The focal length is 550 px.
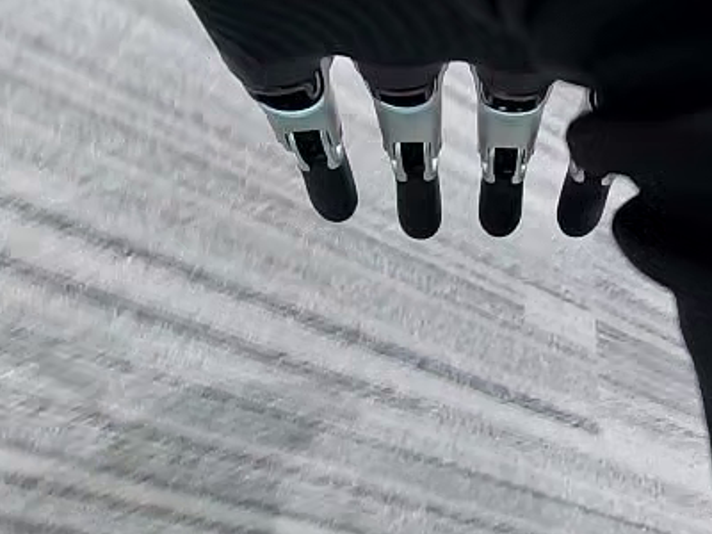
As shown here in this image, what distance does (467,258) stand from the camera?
485 millimetres

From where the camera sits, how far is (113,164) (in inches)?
15.43

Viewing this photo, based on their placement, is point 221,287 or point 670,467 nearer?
point 221,287

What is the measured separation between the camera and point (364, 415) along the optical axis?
0.36 metres

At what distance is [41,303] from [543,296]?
0.38 meters

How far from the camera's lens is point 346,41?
9.6cm

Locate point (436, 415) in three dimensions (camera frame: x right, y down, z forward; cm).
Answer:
(5.6, 10.4, 37.8)

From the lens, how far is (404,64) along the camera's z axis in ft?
0.32

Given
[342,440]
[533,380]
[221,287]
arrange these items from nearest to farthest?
[342,440] < [221,287] < [533,380]

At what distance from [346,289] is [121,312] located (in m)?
0.14

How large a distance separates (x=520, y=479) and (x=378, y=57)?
0.35 meters

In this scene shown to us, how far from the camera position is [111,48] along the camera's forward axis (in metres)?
0.45

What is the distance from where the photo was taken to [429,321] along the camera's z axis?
16.77 inches

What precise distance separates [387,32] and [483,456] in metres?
0.34

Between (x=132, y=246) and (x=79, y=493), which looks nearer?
(x=79, y=493)

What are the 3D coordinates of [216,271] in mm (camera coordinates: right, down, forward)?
(-86, 5, 376)

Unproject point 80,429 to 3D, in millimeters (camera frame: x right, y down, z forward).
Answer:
(-132, 81, 291)

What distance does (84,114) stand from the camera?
40.5cm

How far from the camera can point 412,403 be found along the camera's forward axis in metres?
0.38

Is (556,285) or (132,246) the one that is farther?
(556,285)

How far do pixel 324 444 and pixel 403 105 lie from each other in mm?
237

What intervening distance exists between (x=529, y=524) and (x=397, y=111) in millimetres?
317

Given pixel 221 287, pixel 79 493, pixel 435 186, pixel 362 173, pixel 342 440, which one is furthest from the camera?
pixel 362 173
